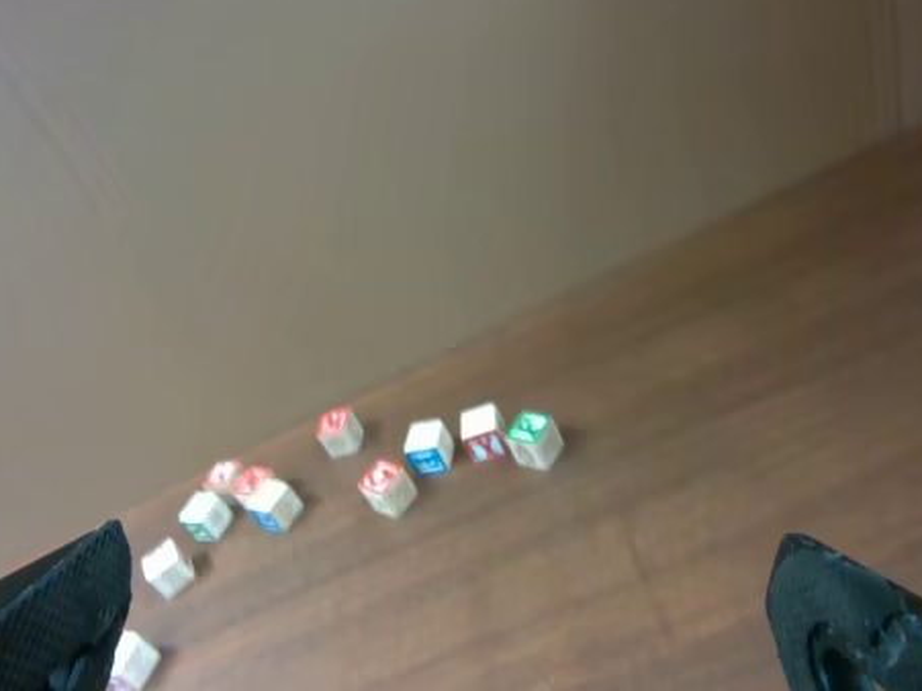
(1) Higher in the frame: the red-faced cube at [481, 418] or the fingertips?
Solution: the red-faced cube at [481, 418]
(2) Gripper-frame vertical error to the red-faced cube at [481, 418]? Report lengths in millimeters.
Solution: 224 millimeters down
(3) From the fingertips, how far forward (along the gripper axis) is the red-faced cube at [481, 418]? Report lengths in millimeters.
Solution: 386 millimeters
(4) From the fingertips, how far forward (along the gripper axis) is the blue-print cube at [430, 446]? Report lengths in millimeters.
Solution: 375 millimeters
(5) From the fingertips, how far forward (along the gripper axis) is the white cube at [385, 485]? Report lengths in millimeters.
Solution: 349 millimeters
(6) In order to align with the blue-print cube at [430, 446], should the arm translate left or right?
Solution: left
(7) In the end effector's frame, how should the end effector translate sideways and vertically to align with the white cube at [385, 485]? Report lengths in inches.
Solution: 2.1 inches to the left; 10.3 inches down
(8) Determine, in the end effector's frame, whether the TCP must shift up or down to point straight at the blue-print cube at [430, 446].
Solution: down
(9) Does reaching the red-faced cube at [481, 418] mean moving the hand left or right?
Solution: right
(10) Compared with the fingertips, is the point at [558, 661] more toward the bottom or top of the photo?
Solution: bottom
